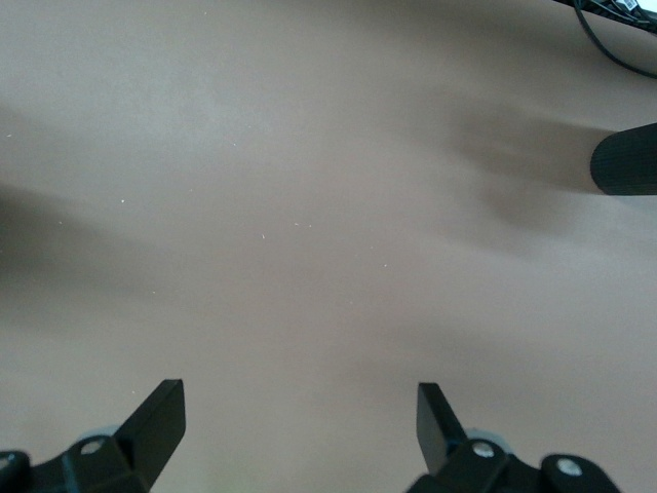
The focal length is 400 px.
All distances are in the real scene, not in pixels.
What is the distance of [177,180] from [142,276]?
16.1 cm

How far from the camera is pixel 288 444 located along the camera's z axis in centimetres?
65.6

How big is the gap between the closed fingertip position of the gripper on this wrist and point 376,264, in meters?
0.462

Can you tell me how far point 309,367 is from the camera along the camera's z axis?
63.8 cm

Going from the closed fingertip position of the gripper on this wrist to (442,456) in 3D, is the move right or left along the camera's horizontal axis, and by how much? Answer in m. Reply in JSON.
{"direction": "right", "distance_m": 0.044}

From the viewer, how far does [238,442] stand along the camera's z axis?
25.76 inches

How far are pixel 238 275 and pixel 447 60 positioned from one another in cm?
44.9

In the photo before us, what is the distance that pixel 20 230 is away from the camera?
1.984 feet

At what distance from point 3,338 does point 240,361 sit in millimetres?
379

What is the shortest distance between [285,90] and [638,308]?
0.650m

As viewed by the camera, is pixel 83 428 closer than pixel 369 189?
No

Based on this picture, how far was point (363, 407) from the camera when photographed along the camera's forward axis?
2.126 feet

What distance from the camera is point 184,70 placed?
577 mm

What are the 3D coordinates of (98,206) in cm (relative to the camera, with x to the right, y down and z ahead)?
(-35.5, -6.3, 60.2)

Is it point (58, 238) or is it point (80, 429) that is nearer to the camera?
point (58, 238)

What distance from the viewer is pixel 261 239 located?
0.611 metres

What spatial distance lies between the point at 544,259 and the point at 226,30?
0.591 m

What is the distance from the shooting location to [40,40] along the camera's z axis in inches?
22.44

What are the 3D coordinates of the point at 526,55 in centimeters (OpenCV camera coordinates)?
(28.7, -28.3, 57.9)

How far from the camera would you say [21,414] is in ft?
2.113

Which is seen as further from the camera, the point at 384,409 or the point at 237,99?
the point at 384,409

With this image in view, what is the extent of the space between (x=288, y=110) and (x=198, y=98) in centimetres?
13.4

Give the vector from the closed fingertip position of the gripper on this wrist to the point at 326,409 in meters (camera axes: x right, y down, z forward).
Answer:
(0.004, 0.204, 0.484)

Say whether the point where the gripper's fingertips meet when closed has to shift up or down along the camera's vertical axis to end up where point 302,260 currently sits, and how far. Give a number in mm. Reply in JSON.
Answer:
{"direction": "up", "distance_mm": 41}

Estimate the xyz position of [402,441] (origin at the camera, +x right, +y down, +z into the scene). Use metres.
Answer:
(0.119, 0.321, 0.657)
